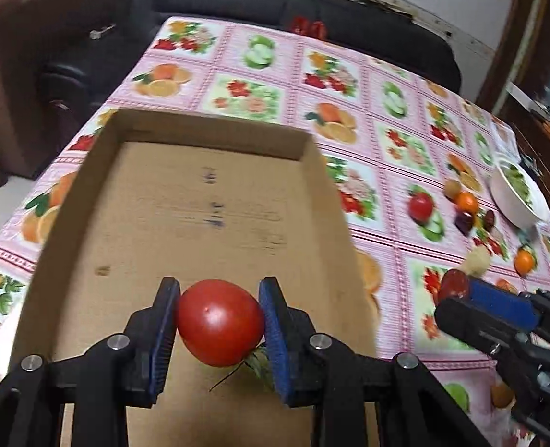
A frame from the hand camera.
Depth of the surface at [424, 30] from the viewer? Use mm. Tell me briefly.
Roughly 1228 mm.
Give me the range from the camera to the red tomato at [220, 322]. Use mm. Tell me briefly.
95 mm.
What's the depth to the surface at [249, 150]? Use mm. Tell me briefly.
Approximately 298 mm.
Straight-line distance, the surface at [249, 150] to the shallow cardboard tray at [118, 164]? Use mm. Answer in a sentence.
The distance is about 133 mm.
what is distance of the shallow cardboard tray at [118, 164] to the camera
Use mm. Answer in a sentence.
I'd estimate 247 mm.
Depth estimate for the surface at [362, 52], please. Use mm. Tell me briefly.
Looks like 1240 mm.
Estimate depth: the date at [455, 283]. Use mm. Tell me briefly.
Close to 133 mm.
